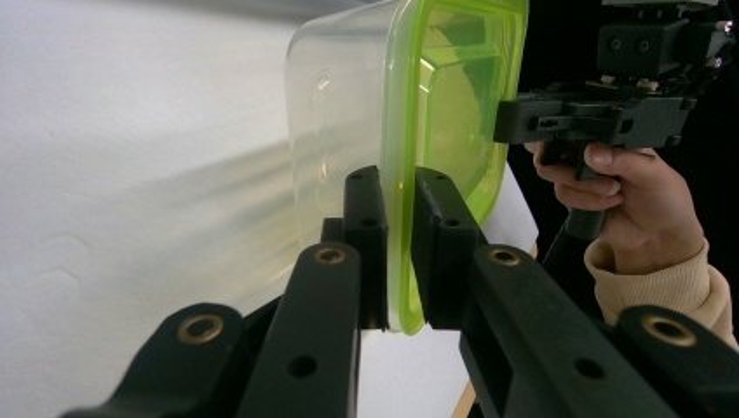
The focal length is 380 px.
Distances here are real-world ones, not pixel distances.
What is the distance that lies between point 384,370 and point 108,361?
126 mm

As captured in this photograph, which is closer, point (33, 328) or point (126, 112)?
point (33, 328)

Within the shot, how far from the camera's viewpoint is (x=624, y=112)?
0.207m

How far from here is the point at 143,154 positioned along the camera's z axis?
0.459 ft

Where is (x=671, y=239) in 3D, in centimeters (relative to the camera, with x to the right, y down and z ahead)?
(22.0, 2.2, 27.3)

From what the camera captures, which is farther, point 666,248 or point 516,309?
point 666,248

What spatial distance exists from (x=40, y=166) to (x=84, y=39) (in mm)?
55

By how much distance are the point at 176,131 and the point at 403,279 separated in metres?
0.110

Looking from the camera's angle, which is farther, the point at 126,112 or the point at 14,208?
the point at 126,112

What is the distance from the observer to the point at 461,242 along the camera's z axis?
81 mm

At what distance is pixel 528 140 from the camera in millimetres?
215

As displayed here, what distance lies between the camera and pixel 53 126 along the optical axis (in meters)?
0.121

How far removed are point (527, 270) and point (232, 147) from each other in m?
0.141

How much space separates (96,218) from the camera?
0.121m

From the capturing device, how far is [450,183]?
104 mm

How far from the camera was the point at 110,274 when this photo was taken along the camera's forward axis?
0.119m

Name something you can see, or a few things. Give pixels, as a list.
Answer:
- container [436,112]

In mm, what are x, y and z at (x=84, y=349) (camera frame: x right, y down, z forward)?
(-82, 40, 108)
